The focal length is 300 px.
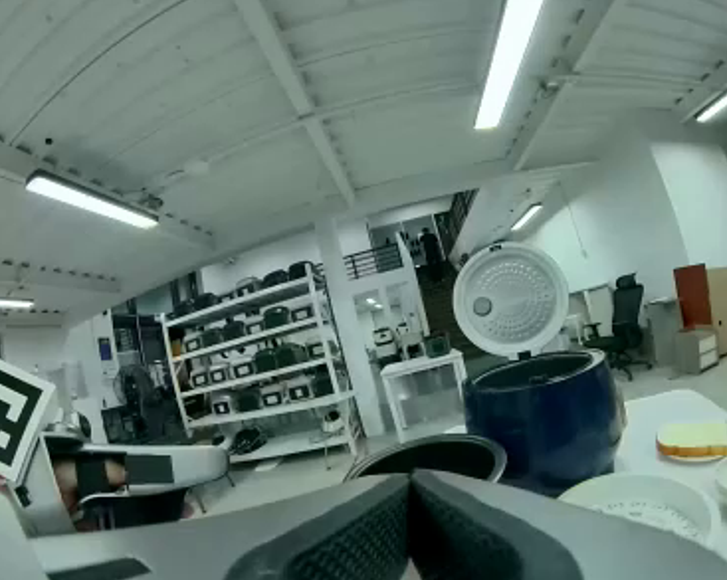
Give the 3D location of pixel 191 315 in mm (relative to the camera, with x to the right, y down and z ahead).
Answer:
(-2000, 264, 3318)

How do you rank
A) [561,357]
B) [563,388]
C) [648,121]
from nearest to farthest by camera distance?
[563,388], [561,357], [648,121]

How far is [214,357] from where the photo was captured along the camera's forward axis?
11.943 feet

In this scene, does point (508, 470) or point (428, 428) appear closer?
point (508, 470)

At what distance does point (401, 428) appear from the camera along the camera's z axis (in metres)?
2.798

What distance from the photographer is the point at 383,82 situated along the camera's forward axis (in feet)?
6.763

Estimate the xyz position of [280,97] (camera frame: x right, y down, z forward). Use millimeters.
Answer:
(-633, -1395, 2028)

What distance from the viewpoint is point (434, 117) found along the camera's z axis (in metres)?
2.556

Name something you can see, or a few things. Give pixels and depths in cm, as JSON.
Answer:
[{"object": "cooker", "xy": [547, 414], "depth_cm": 35.7}, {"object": "tray", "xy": [648, 507], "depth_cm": 23.3}]

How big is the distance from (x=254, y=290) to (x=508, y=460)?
10.989 ft

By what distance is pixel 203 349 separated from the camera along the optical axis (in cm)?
340.0

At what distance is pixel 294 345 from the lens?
10.482 feet

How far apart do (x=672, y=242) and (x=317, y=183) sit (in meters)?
3.936

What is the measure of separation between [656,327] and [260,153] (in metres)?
4.253

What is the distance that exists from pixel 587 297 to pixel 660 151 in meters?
2.173

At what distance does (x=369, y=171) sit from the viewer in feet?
10.844

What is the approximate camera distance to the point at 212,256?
3.905 metres

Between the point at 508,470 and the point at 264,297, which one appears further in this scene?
the point at 264,297
